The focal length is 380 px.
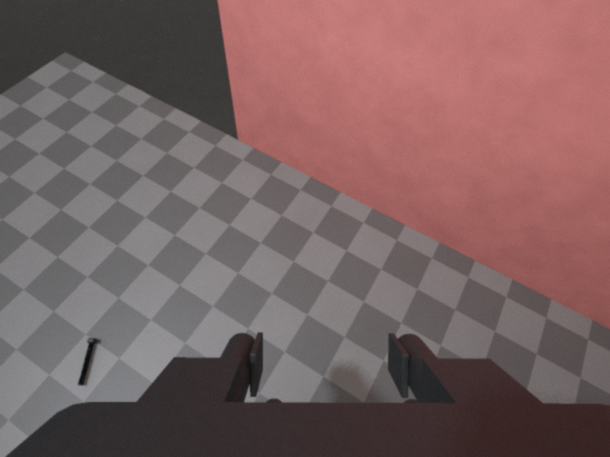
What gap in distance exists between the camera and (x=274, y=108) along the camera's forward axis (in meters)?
0.737

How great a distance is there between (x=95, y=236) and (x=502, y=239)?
64.4 centimetres

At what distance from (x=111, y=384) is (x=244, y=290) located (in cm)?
10.9

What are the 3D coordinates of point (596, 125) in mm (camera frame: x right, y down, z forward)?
(349, -124, 452)

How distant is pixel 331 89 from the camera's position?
627 millimetres

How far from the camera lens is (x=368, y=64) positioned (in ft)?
1.813

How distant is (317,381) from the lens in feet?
0.868

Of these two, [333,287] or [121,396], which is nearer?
[121,396]

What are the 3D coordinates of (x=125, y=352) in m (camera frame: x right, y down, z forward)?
(-0.128, 0.088, 0.267)

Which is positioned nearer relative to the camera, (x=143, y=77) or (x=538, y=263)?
(x=538, y=263)

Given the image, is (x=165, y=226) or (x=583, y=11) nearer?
(x=165, y=226)

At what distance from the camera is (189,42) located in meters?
1.389

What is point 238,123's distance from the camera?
0.839 m

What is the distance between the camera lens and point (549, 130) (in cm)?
48.6

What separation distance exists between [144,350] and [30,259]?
0.408 ft

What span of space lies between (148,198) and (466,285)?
0.920 feet

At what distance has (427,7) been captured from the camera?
0.451 m
